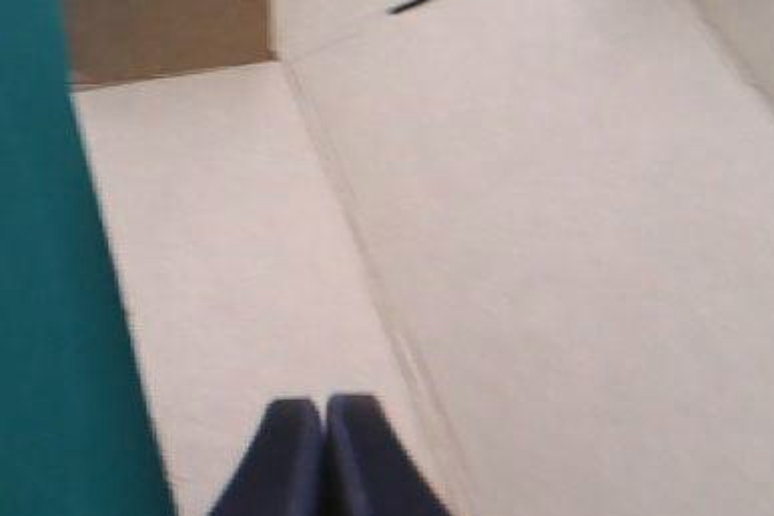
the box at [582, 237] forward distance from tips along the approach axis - 10.3 in
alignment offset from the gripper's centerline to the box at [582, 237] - Right by 4.2 in, down by 3.1 in
